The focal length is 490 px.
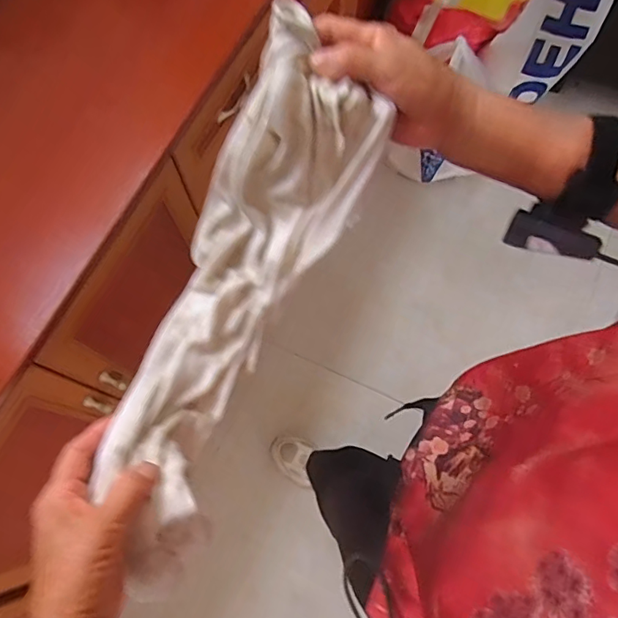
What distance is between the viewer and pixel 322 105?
0.351 m

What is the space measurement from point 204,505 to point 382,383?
1.803ft

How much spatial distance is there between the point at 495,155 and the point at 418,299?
1026 mm

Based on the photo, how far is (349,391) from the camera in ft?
4.300

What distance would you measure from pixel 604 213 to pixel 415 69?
0.173m

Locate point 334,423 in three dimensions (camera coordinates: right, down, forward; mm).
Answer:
(66, 301, 1296)

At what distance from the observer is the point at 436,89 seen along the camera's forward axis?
1.127 feet

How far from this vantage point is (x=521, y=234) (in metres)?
0.405

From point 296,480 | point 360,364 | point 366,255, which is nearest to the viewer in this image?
point 296,480

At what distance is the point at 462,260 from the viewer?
4.740 feet

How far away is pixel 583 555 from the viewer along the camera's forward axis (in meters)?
0.198

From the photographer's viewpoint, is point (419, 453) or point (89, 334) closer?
point (419, 453)

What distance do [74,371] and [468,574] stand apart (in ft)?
2.303

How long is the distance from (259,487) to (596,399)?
1.106 m

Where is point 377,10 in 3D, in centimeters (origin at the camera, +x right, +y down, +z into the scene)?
(22.0, -95.7, 155.5)

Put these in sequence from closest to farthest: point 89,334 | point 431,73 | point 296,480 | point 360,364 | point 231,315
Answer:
point 431,73 < point 231,315 < point 89,334 < point 296,480 < point 360,364

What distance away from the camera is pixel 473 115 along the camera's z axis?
353 millimetres

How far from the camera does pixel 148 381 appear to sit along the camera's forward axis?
38.5cm

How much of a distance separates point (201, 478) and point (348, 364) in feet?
1.567

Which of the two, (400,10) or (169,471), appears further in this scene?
(400,10)

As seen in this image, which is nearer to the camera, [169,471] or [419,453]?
[169,471]

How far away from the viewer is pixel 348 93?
13.60 inches

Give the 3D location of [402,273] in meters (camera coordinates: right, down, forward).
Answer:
(0.278, -0.105, 1.464)
